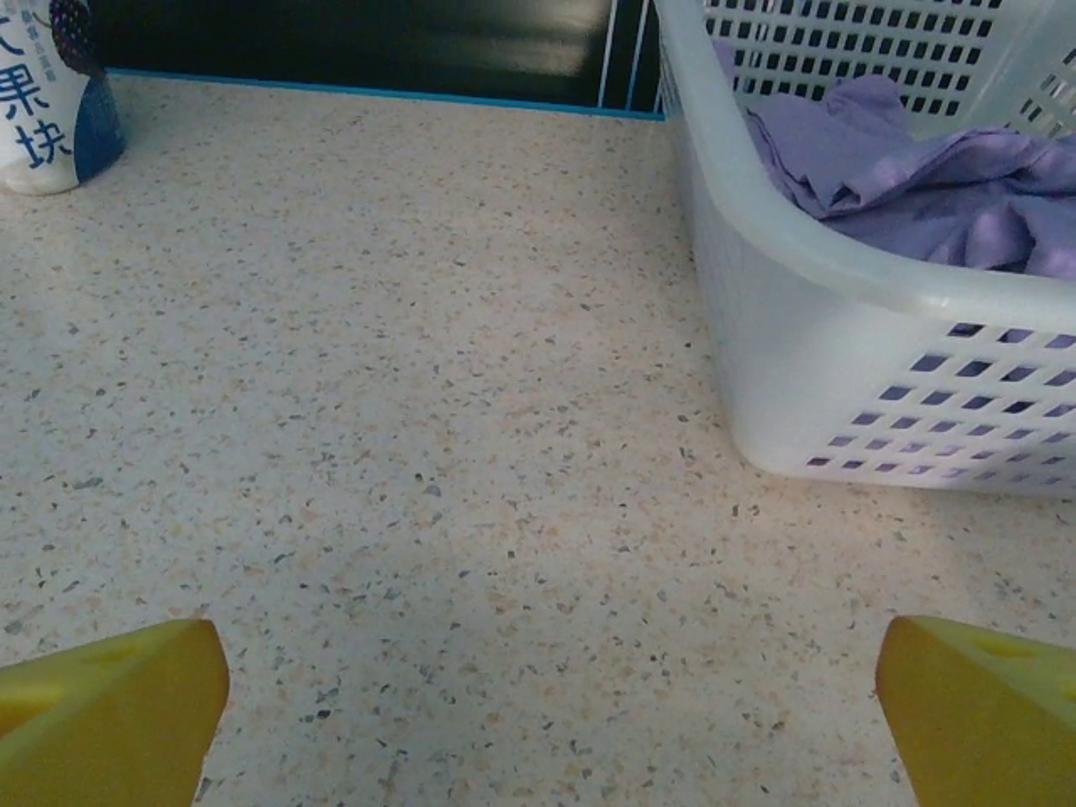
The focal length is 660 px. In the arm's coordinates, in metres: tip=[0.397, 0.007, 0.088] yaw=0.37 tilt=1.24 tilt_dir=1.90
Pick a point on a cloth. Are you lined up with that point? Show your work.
Cloth: at (972, 197)
Going straight down, the gripper lands at: (515, 800)
Offset right in the image ≈ 0.161 m
Offset up in the image ≈ 0.185 m
Image right, in the arm's axes = (cos(yaw), sin(yaw)) = (cos(0.37), sin(0.37)) = (0.932, 0.362)
Image up, in the arm's axes = (-sin(yaw), cos(yaw)) = (-0.362, 0.932)
Move = offset right × image right + offset up × image up = 0.161 × (0.932, 0.362) + 0.185 × (-0.362, 0.932) = (0.083, 0.231) m
Goal = tip + move = (0.397, 0.007) + (0.083, 0.231) = (0.480, 0.238) m
Distance to move = √(0.083² + 0.231²) = 0.245 m
Lined up (within 0.02 m)? 0.245 ≥ 0.02, so no
